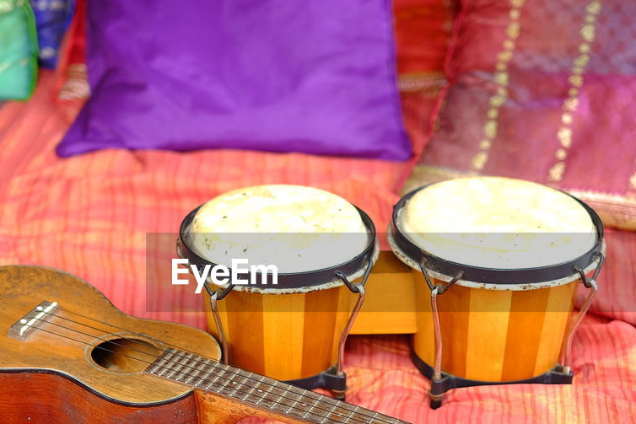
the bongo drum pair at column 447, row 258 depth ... 1.116 metres.
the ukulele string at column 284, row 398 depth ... 1.083 metres.
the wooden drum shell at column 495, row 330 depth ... 1.139 metres.
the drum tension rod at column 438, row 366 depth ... 1.159 metres.
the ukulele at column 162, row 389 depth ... 1.079 metres.
